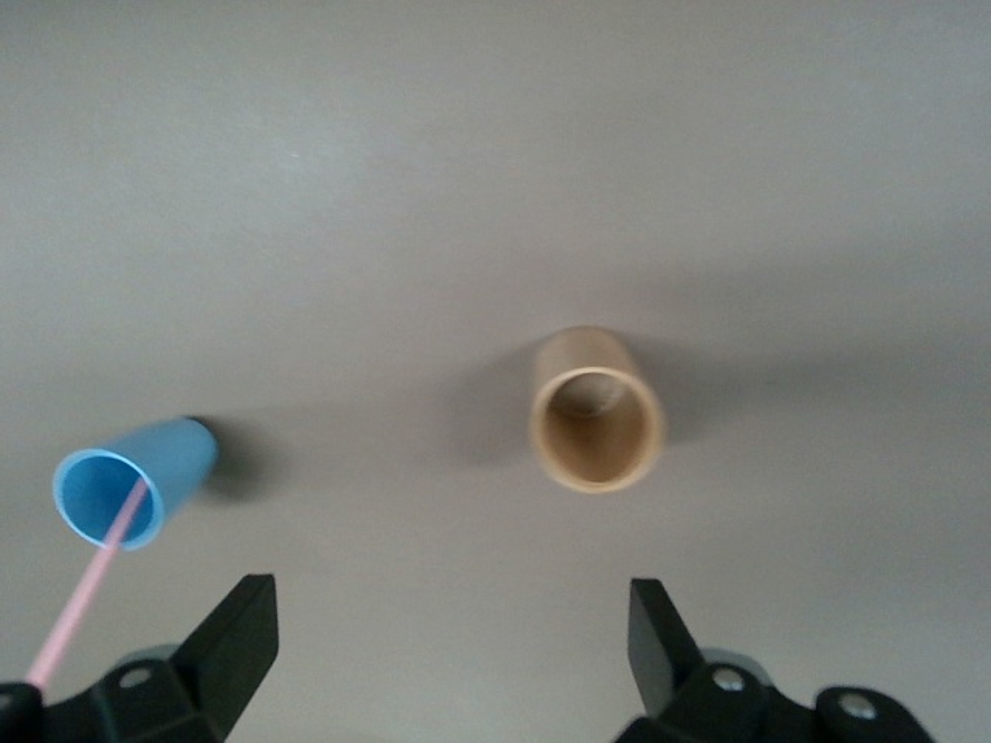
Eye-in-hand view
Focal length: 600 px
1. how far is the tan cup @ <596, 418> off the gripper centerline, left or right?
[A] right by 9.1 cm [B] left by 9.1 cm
A
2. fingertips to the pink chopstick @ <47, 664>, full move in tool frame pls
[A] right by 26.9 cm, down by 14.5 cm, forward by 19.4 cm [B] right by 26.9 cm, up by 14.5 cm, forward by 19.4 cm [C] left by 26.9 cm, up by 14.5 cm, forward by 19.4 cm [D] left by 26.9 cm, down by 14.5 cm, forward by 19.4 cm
D
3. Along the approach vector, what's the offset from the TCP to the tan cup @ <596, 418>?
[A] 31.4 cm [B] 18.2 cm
A
